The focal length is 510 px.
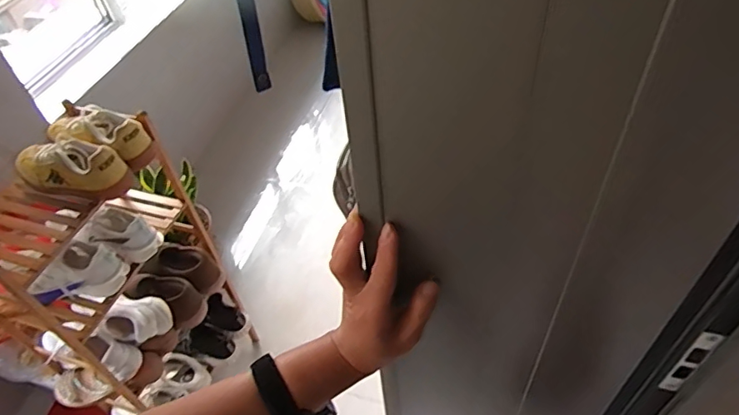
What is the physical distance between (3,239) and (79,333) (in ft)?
0.739

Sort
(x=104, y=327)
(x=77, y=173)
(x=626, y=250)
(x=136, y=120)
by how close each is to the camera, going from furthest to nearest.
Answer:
(x=104, y=327), (x=136, y=120), (x=77, y=173), (x=626, y=250)

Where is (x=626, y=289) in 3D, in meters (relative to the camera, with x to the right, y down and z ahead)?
(0.275, 0.088, 0.550)

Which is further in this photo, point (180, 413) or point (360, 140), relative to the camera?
point (180, 413)

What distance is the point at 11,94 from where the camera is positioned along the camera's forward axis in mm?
1657

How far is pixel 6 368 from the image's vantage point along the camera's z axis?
129.2 centimetres

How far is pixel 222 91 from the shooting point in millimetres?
2200

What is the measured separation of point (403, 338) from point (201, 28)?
1.933 m

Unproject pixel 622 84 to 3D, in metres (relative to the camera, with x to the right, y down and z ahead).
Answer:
(0.121, -0.059, 0.246)

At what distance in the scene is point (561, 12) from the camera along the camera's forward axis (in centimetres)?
22.9

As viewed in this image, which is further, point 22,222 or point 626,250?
point 22,222

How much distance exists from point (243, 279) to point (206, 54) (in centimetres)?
94.5

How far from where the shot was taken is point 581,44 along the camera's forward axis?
0.778ft

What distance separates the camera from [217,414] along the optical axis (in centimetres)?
41.4

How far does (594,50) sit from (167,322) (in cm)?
110.9

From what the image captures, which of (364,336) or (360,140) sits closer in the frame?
(360,140)

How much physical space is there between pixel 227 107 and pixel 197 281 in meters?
1.212

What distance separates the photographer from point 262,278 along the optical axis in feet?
6.288

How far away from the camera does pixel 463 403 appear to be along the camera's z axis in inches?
24.37

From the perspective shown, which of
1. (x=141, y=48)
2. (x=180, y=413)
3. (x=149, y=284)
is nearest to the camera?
(x=180, y=413)

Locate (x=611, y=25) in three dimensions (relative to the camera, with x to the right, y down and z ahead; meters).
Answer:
(0.107, -0.081, 0.227)

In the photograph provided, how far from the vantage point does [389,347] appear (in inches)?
16.70

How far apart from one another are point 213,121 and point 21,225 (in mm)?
1353
